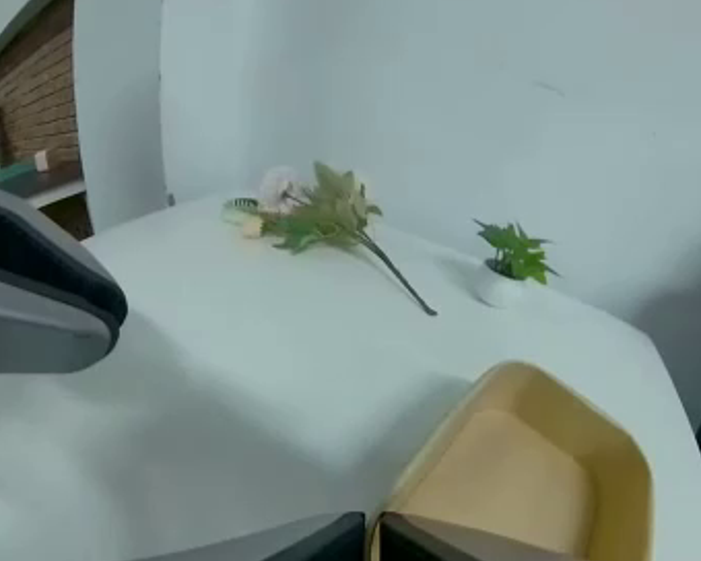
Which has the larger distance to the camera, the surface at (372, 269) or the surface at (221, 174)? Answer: the surface at (221, 174)
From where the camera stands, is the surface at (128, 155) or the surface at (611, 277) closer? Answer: the surface at (611, 277)
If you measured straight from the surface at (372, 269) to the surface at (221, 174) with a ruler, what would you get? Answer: 48.3 cm
